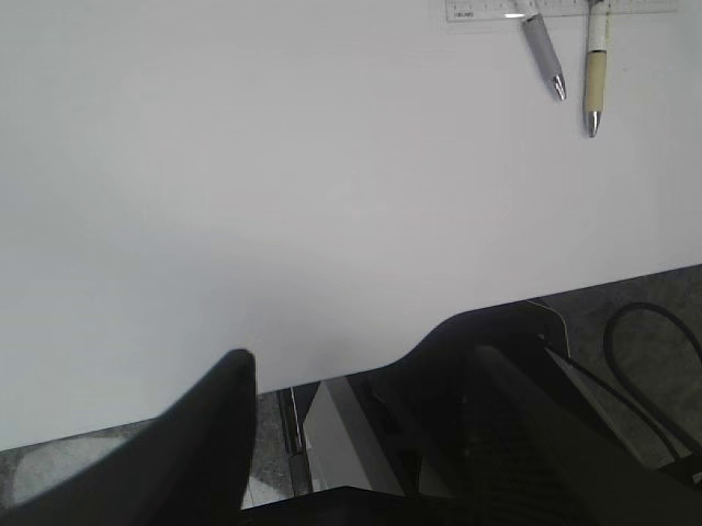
what depth is the spot at pixel (502,219) at
roughly 353 mm
How far back is the spot at pixel (301,487) relative to the spot at pixel (388,249), as seen by the camera?
roughly 610 mm
From the camera, how far is the spot at pixel (616,455)?
roughly 78 mm
how far apart the spot at pixel (616,455) and the spot at pixel (502,219)
roughly 285 mm
